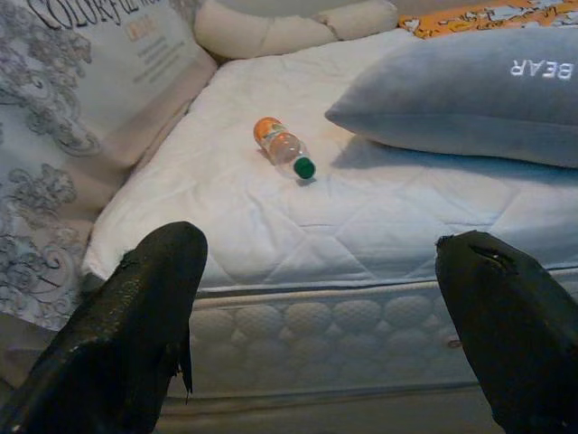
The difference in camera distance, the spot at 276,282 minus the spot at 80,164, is -12.2 centimeters.
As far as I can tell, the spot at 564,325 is 6.1 centimeters from the camera.
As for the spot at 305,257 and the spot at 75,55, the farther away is the spot at 75,55.
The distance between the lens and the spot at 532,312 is 6.5 centimeters.
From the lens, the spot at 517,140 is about 46.1 centimeters away.
